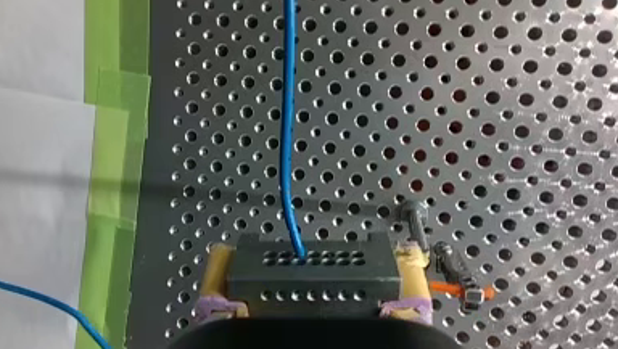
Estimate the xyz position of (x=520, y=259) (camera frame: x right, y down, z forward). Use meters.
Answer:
(0.135, 0.054, 0.308)

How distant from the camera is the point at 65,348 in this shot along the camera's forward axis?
0.370m

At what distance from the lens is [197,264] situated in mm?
344

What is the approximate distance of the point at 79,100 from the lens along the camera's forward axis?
0.351 metres

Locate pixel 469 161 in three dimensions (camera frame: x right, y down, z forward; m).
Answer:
(0.102, -0.008, 0.310)

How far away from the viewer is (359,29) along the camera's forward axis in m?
0.314

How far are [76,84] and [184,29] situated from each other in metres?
0.090

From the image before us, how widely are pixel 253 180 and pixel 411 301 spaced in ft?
0.772

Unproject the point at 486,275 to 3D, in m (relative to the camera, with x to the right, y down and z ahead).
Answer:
(0.115, 0.065, 0.311)

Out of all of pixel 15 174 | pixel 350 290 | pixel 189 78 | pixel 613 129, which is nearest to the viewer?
pixel 350 290

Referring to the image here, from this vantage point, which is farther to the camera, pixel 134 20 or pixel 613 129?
pixel 134 20

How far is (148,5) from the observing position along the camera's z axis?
335 mm

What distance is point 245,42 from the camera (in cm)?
32.7

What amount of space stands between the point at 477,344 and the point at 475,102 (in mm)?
157

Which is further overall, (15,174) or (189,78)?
(15,174)

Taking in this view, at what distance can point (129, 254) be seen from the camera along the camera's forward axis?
0.352 meters

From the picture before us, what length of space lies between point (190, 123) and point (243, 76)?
0.162 feet

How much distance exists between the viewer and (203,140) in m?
0.338

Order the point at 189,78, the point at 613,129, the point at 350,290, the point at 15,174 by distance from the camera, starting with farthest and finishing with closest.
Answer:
the point at 15,174 > the point at 189,78 > the point at 613,129 > the point at 350,290

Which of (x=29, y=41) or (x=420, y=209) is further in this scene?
(x=29, y=41)

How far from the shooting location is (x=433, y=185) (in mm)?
314

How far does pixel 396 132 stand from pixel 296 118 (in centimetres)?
6.7

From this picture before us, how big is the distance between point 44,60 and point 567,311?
39.5cm
